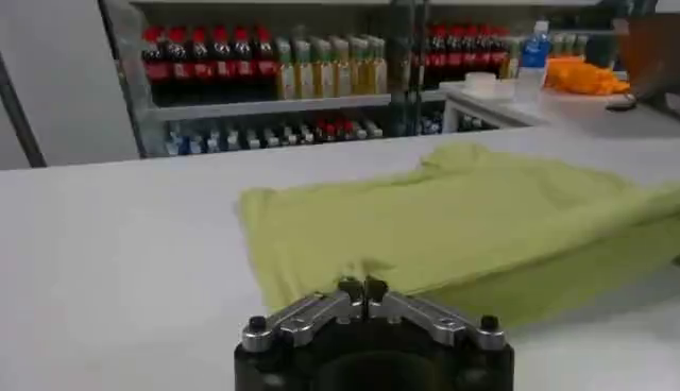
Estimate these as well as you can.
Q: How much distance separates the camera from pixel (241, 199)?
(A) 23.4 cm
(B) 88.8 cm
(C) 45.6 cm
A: (C)
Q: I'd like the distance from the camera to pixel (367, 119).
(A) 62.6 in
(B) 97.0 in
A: (A)
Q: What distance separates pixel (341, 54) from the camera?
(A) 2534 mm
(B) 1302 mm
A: (B)
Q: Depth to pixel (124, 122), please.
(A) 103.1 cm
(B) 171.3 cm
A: (B)
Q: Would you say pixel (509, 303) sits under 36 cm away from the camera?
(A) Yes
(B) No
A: (A)
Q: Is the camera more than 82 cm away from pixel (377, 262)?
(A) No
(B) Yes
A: (A)
